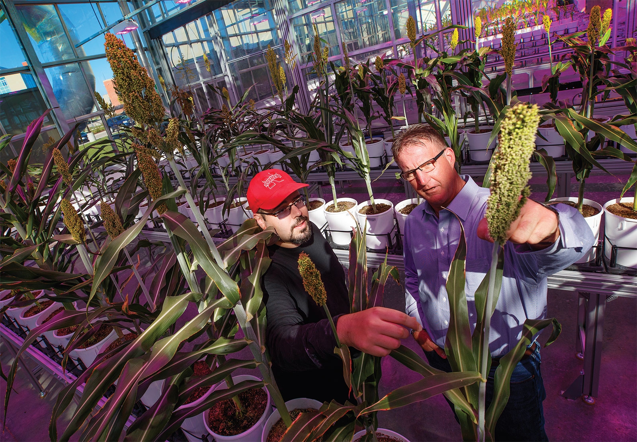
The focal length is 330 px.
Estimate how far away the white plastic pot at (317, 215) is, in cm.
189.8
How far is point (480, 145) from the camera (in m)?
1.994
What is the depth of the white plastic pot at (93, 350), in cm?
144.9
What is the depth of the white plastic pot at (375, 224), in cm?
163.0
